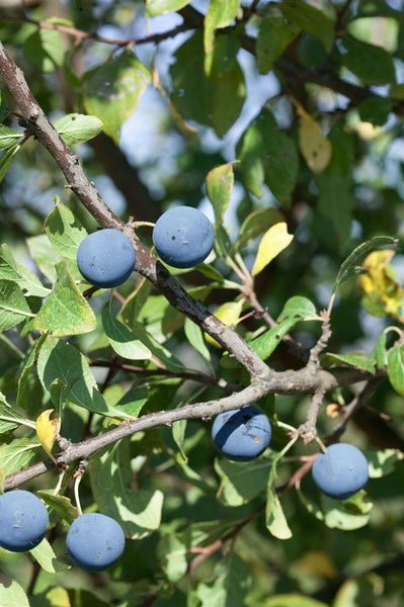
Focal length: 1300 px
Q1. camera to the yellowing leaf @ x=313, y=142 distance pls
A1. 15.0 inches

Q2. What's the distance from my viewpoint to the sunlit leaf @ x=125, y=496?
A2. 11.9 inches

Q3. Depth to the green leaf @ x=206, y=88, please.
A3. 15.3 inches

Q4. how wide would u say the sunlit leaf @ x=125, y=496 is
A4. 0.5 inches

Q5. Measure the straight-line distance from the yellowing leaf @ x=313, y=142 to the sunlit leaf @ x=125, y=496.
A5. 5.1 inches

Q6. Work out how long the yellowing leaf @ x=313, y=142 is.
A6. 0.8 inches

